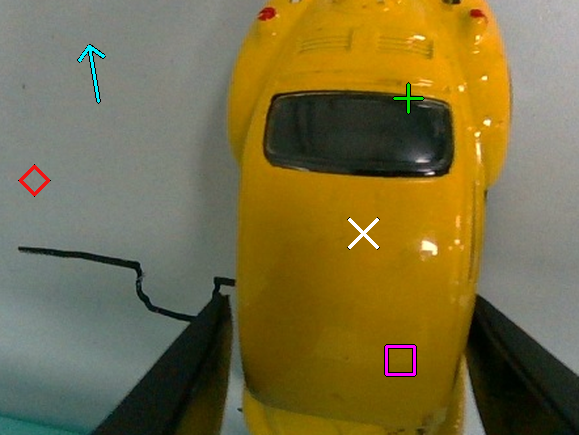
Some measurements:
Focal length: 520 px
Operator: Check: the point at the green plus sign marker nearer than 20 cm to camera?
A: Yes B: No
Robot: A
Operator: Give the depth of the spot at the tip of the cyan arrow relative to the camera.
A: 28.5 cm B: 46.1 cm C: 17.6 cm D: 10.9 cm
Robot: D
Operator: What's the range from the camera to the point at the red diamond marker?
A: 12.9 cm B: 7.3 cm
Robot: A
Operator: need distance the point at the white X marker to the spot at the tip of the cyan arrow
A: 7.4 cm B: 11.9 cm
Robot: A
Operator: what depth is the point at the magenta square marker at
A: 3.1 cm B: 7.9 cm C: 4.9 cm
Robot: B
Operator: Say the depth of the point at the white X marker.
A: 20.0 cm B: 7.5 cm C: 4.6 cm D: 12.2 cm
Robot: B
